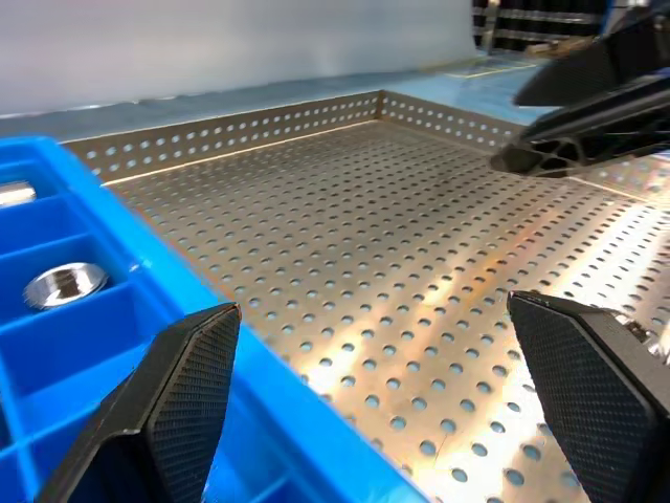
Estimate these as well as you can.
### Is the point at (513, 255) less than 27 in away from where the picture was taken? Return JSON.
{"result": true}

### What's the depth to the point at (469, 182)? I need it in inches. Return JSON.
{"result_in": 16.6}

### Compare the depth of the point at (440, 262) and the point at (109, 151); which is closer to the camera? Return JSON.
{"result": "point at (440, 262)"}

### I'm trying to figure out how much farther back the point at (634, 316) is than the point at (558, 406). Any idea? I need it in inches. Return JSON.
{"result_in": 6.9}

